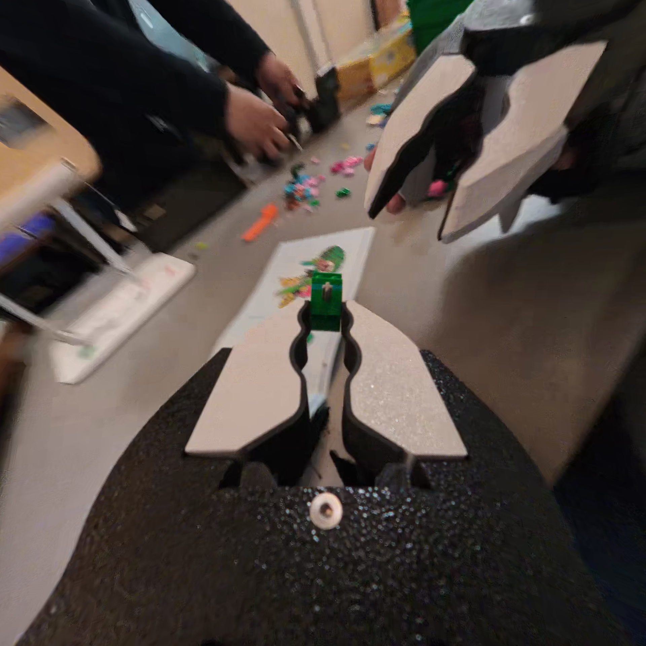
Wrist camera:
Question: Estimate the camera's range to the surface at x=344, y=283. No need to be exact.
Answer: 0.26 meters

Question: Depth check: is the surface at x=386, y=418 in front of the green brick at x=325, y=303 from the camera's point of view?
Answer: yes

Question: what is distance between the surface at x=386, y=418 and the surface at x=364, y=453
No need to be exact.
Answer: 0.01 meters

Question: Taking depth into account, what's the distance between the surface at x=531, y=433 and the green brick at x=325, y=303? No need to be exact.
Answer: 0.12 meters

Question: Can you tell me which is farther away, the surface at x=245, y=50 or the surface at x=414, y=380?
Answer: the surface at x=245, y=50

Question: Which is closest to the camera between the surface at x=488, y=274 and the surface at x=364, y=453?
Answer: the surface at x=364, y=453

Question: Could you estimate how far the surface at x=531, y=433 is from the camera? No need to be exact.
Answer: 0.13 meters

